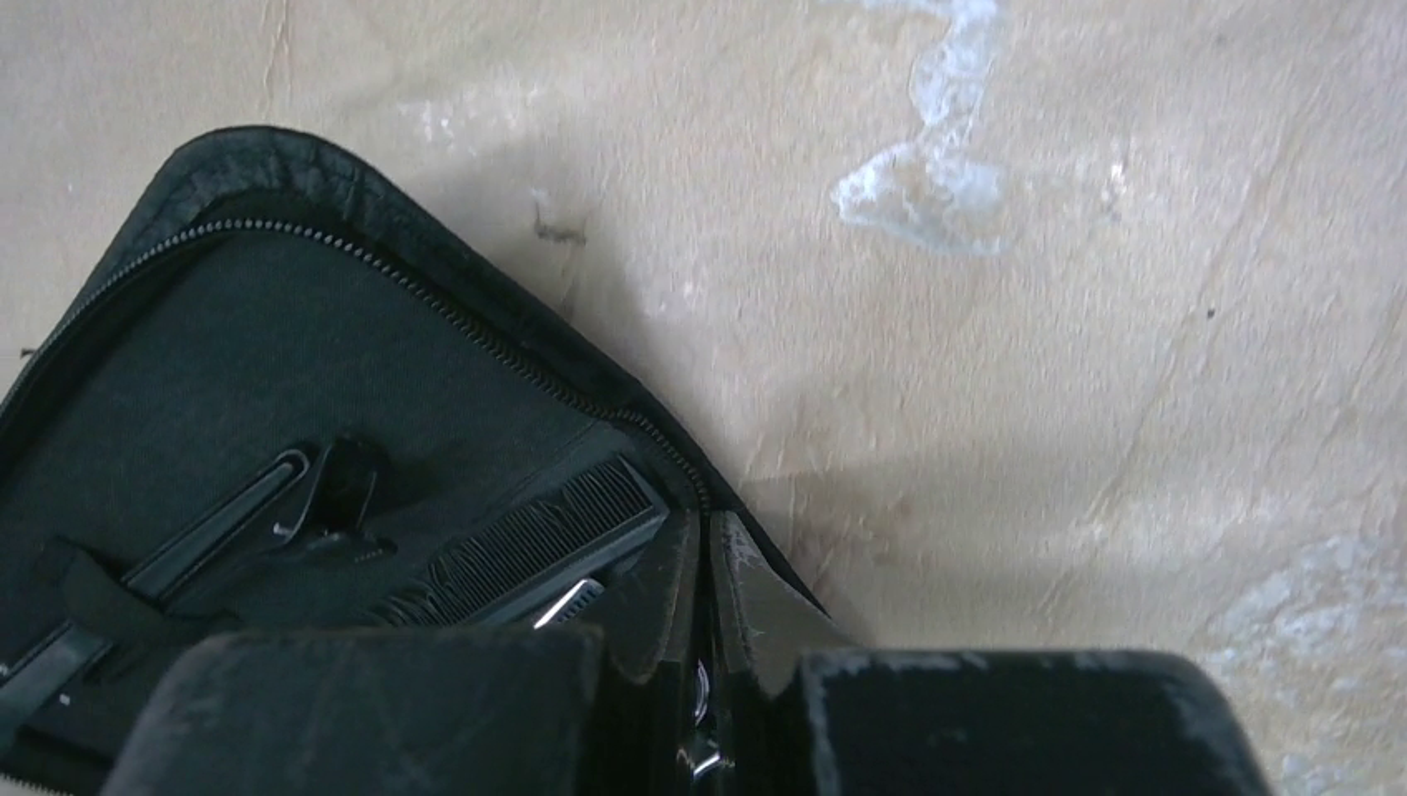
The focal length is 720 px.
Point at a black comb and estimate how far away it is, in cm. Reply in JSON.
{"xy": [505, 567], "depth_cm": 16.4}
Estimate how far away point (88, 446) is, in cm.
15.5
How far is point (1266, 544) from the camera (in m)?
0.13
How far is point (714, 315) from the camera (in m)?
0.15
